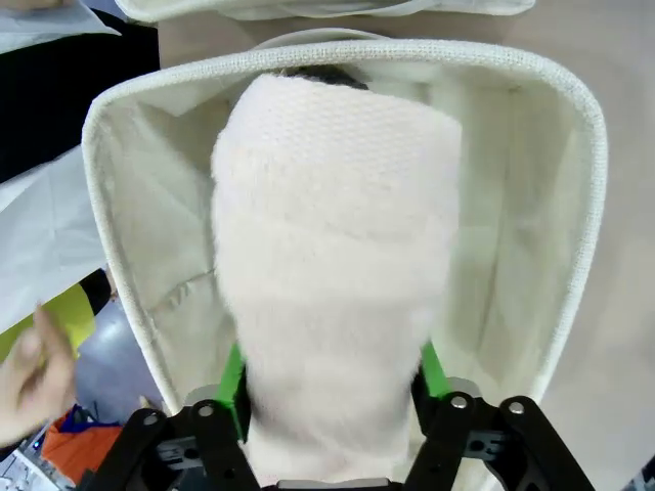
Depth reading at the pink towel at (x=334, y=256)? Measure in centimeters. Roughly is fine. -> 9 cm from the camera.
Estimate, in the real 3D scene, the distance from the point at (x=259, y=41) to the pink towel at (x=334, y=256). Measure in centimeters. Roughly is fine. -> Straight line: 21 cm.
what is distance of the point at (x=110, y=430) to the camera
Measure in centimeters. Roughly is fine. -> I'd say 246 cm.
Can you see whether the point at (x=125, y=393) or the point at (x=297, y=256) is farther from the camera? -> It's the point at (x=125, y=393).
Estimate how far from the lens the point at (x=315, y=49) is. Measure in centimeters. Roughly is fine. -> Depth: 11 cm.
